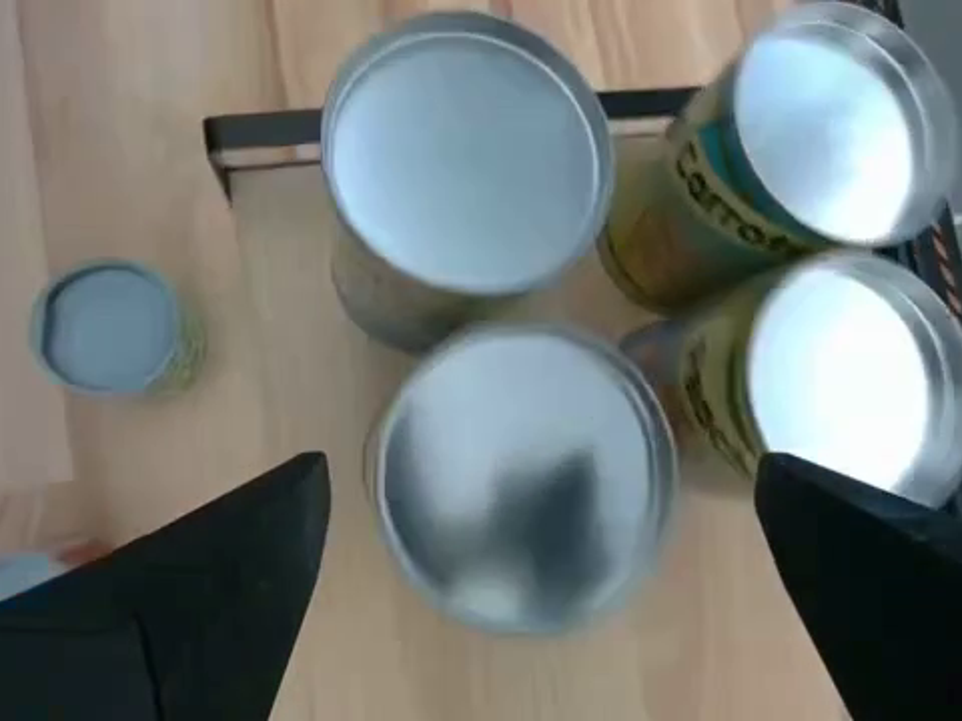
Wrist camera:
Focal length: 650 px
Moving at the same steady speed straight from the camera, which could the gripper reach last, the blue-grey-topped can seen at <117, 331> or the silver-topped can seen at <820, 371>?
The blue-grey-topped can
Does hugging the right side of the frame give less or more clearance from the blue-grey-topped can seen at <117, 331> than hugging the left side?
More
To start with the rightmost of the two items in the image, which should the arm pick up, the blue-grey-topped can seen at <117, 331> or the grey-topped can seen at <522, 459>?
The grey-topped can
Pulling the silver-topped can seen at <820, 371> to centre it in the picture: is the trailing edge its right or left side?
Right
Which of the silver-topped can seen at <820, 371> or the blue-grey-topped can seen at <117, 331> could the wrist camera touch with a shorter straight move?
The silver-topped can
